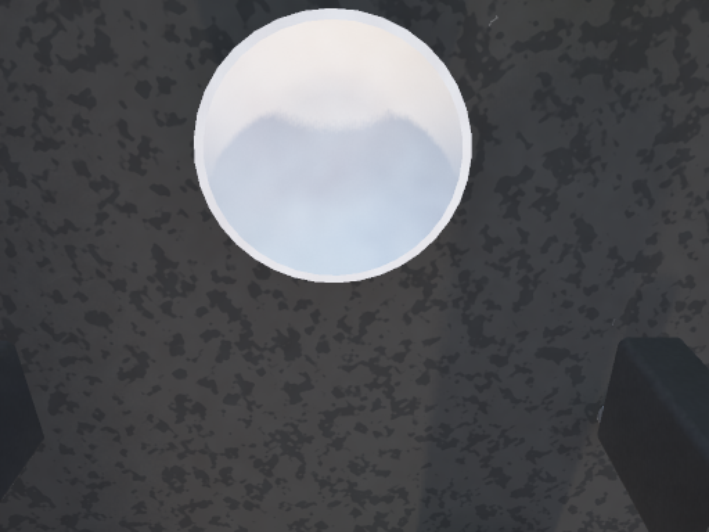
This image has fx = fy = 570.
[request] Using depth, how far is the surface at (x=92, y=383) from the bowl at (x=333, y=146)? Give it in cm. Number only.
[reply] 15
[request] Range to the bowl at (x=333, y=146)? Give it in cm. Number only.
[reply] 21
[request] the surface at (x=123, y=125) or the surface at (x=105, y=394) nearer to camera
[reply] surface at (x=123, y=125)
